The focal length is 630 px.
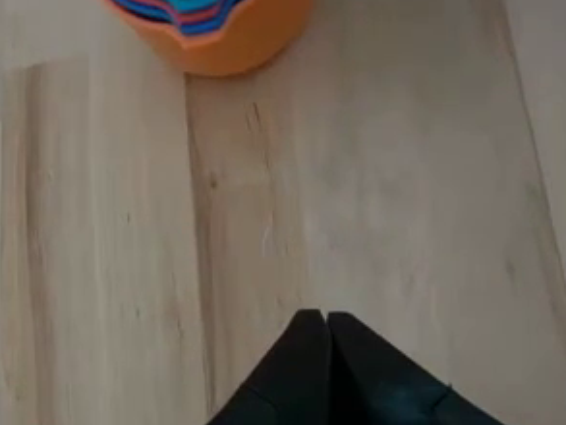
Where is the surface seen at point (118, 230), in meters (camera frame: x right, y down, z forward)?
(-0.071, 0.008, 0.269)

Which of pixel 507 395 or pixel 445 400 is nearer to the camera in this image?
pixel 445 400

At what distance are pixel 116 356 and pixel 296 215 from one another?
9.4 cm

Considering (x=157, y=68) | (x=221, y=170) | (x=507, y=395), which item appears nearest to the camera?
(x=507, y=395)

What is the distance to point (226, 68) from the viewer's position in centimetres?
25.4

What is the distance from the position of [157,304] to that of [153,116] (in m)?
0.084

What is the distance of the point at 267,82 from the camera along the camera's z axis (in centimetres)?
27.3

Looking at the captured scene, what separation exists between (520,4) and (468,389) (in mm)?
156

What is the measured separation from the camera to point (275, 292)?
0.247 metres

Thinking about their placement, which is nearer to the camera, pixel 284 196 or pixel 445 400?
pixel 445 400

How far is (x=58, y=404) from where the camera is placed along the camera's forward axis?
25.3 centimetres

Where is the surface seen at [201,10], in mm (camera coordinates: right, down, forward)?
(-28, -70, 221)

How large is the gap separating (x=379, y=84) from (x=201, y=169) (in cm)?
8.3

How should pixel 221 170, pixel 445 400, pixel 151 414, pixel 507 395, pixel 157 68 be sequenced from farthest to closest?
pixel 157 68, pixel 221 170, pixel 151 414, pixel 507 395, pixel 445 400

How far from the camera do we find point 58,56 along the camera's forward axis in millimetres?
300

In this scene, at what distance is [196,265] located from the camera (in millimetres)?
257

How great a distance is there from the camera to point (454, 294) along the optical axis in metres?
0.233

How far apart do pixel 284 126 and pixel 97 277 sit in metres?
0.102

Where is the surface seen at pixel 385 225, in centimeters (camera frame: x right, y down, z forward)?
(4.0, 0.5, 24.5)

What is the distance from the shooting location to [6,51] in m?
0.308

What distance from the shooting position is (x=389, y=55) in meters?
0.265

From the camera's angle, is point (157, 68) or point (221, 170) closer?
point (221, 170)

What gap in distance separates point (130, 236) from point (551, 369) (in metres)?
0.173
